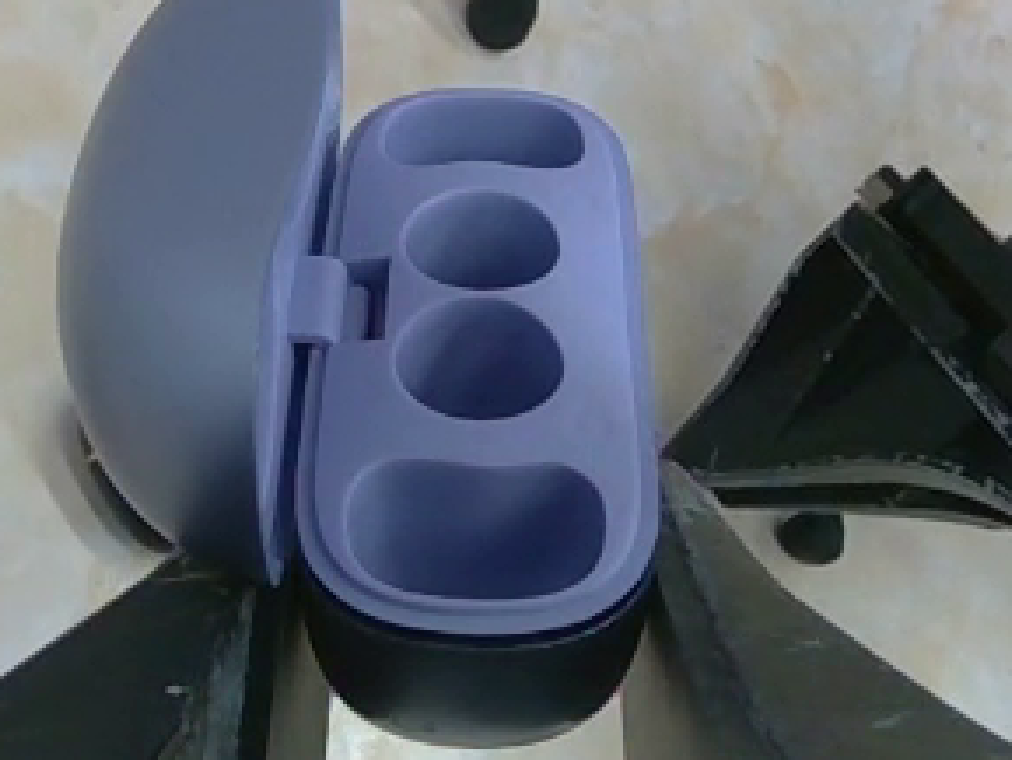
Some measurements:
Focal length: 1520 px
* **the purple charging case aperture needed:** 50 mm
